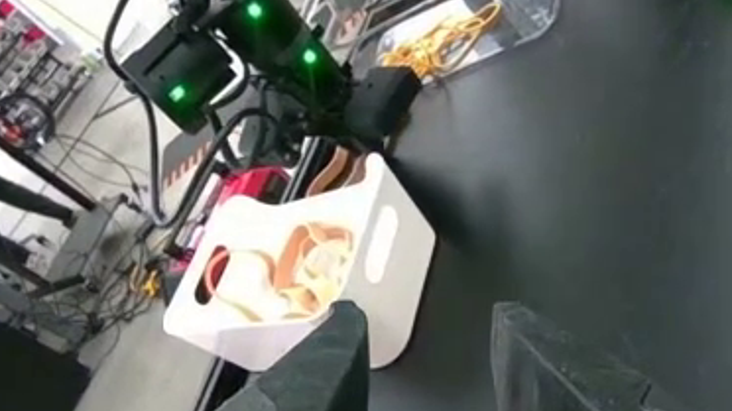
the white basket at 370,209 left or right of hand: left
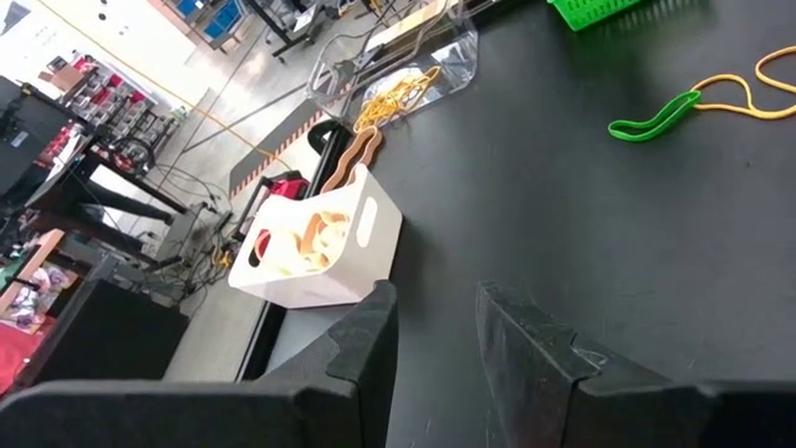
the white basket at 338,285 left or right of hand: left
